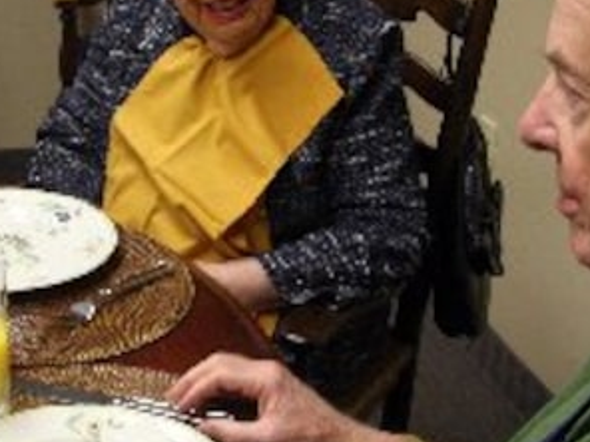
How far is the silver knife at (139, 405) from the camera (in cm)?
132.7
